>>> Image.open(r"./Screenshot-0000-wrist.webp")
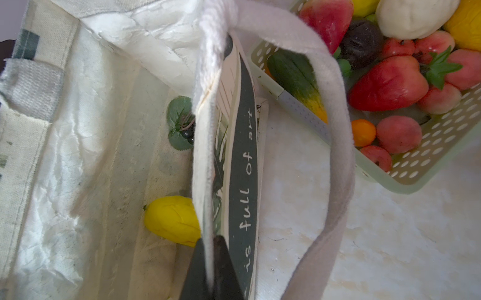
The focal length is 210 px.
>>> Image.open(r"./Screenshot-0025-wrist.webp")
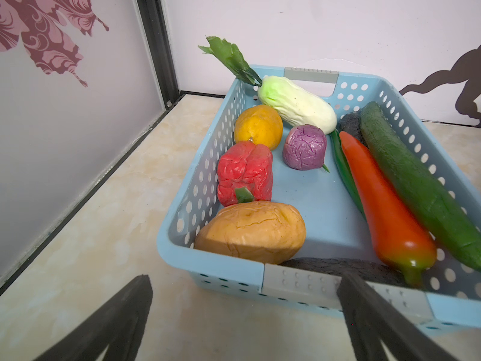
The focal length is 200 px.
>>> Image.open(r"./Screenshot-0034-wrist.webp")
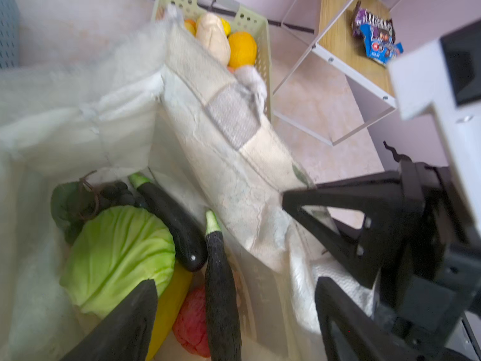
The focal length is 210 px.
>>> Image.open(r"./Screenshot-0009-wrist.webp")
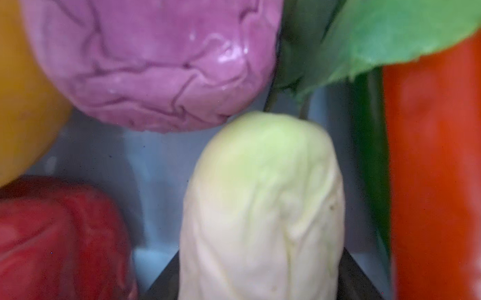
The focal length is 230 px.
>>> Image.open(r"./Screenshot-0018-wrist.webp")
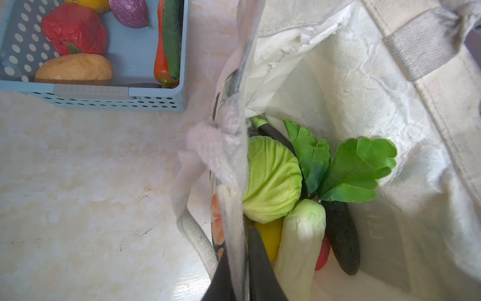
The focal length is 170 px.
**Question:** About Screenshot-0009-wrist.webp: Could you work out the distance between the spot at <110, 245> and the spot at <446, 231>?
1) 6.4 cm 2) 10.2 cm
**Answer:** 2)

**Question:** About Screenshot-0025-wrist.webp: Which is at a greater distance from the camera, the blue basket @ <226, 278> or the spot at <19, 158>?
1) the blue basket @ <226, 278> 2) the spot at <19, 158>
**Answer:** 2)

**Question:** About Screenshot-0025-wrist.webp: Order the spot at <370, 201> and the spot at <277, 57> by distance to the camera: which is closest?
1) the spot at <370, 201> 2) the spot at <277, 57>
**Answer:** 1)

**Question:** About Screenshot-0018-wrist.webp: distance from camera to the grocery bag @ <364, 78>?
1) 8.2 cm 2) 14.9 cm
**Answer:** 2)

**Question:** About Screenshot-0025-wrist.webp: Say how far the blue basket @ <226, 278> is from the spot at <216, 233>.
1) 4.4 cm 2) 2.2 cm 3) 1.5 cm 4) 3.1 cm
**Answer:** 1)

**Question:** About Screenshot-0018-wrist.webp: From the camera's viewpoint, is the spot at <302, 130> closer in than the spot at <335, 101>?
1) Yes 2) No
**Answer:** 2)

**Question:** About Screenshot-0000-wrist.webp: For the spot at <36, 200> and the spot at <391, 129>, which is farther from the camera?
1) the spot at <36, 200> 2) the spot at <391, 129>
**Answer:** 2)

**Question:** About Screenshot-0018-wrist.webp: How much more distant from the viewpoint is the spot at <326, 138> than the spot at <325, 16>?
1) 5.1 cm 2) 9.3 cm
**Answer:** 2)

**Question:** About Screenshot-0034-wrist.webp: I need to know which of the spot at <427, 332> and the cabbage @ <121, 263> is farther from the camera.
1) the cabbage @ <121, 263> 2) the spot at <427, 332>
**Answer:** 1)

